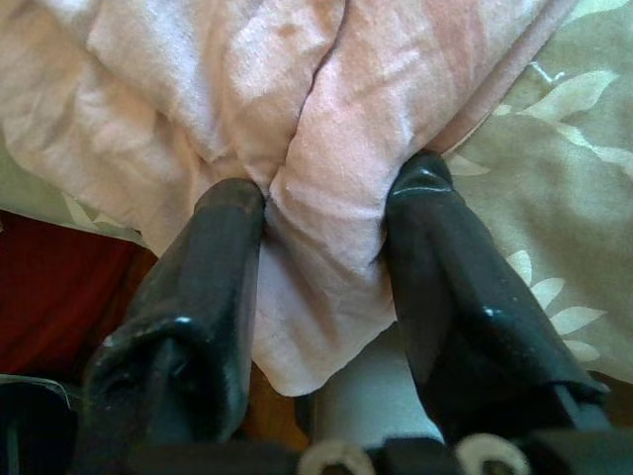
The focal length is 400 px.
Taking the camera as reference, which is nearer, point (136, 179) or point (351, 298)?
point (351, 298)

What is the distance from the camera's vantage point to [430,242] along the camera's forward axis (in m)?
0.065

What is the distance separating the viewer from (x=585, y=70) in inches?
3.21

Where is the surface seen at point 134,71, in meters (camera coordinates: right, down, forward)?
(-0.042, -0.038, 0.091)

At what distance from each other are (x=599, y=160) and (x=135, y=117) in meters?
0.113

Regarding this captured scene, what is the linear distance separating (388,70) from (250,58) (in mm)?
28

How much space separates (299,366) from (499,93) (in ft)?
0.269

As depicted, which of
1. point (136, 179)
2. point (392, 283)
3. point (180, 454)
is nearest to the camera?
point (180, 454)

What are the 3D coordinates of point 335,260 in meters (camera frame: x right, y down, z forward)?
(0.004, 0.006, 0.082)

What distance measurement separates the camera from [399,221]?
7.4 centimetres

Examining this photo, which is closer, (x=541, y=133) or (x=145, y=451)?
(x=145, y=451)

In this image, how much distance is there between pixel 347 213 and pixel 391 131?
0.018 meters

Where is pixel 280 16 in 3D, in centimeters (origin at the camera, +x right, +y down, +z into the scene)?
(-0.7, -4.3, 7.8)

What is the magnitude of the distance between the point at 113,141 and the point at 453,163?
0.297 ft

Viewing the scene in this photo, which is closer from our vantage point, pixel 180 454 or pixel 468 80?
pixel 180 454

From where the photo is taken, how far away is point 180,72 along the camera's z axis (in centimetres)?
8.7

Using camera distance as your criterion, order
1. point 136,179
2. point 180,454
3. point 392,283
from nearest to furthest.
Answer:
1. point 180,454
2. point 392,283
3. point 136,179

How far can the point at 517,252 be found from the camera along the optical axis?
0.095 m

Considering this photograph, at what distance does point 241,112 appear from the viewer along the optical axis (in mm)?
83

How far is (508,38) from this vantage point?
77mm

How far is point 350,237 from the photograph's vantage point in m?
0.078

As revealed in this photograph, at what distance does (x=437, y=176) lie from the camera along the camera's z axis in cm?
7.9
